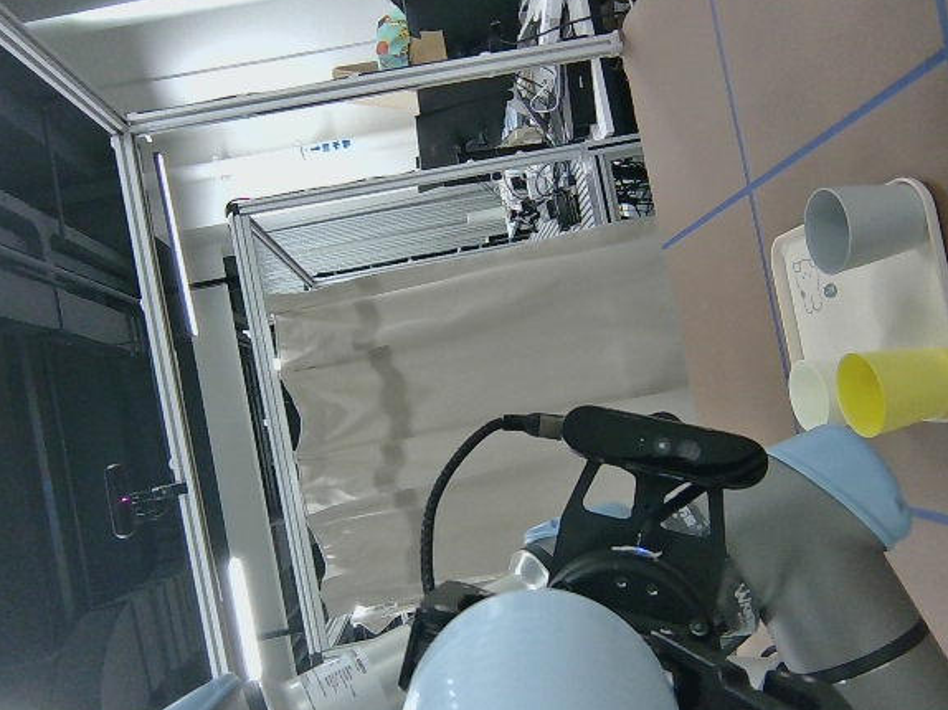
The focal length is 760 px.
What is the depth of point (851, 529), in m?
0.364
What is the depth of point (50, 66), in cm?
108.6
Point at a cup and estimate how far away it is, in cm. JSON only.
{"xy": [857, 227], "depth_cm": 63.8}
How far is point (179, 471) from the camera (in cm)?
133.2
